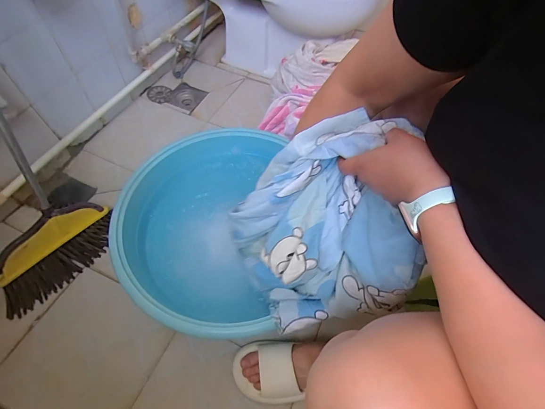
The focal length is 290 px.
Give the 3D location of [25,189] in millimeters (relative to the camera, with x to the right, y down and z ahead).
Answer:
(-676, -42, 797)

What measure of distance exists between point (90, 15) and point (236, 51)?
1.869ft

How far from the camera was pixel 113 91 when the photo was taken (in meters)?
0.981

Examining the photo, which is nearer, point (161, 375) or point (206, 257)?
point (161, 375)

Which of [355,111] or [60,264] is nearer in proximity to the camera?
[355,111]

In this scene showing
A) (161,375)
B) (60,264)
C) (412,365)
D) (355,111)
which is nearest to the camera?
(412,365)

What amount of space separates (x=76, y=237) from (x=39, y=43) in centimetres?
48.7

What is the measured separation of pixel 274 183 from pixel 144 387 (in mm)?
521

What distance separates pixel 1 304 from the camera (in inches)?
26.91

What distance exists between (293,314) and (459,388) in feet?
1.075

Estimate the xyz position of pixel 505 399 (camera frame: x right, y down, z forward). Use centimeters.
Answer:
(13.5, 11.4, 16.9)

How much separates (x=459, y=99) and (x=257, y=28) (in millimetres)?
1100

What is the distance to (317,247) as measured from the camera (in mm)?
468

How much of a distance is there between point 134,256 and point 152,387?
28.4cm

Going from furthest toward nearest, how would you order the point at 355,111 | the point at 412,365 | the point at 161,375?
the point at 161,375 → the point at 355,111 → the point at 412,365

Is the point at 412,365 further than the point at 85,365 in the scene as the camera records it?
No

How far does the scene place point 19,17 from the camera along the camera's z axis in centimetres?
63.5

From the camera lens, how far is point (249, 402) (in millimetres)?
609

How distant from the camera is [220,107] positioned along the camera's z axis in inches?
44.04

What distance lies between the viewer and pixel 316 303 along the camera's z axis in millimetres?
509

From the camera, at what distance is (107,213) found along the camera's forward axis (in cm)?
79.3

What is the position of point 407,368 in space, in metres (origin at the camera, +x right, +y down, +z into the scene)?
(0.096, 0.116, 0.207)

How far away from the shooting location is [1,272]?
2.191ft
